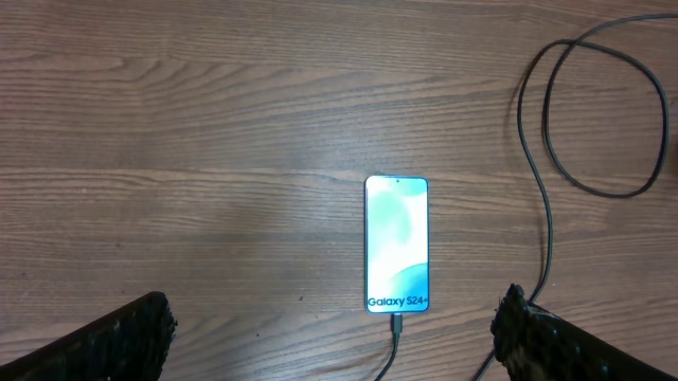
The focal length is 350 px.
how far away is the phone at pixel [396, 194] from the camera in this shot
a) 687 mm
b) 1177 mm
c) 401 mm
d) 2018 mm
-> c
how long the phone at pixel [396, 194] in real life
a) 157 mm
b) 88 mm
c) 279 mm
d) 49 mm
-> a
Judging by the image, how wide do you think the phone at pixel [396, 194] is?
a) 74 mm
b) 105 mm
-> a
